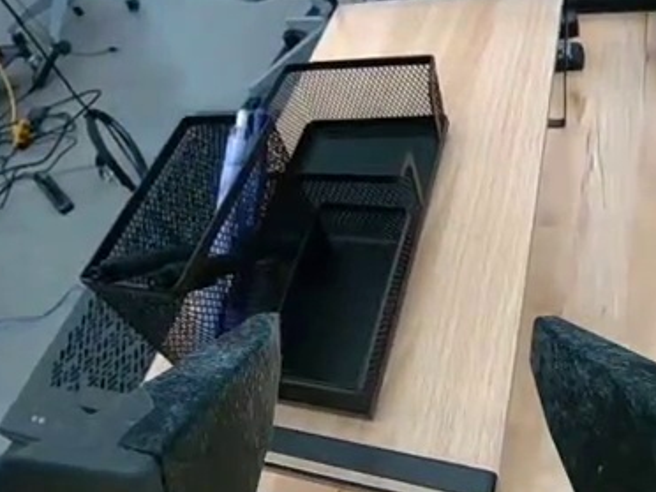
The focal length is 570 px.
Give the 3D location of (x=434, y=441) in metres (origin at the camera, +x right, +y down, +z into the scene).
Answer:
(0.048, 0.088, 0.255)

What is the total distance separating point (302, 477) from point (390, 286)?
9.8 centimetres

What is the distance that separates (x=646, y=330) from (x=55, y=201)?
1.910 m

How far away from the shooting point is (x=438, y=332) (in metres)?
0.289

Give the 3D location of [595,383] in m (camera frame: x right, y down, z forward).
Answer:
(0.039, 0.020, 0.081)

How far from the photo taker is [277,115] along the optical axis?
38.7cm

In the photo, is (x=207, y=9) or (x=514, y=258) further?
(x=207, y=9)

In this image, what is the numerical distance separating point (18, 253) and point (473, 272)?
187.4 cm

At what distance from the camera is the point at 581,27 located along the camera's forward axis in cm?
63.7

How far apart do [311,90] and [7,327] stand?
5.195 ft

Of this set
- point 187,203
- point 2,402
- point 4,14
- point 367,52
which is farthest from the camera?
point 4,14

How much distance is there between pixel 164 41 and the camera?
2.486 m

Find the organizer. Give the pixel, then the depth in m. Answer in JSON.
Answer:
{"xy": [318, 256], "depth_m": 0.323}

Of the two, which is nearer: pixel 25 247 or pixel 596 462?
pixel 596 462

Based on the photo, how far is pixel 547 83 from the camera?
0.376 meters

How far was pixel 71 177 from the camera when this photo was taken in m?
2.032

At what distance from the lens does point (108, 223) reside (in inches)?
71.54

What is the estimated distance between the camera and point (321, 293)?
0.314m
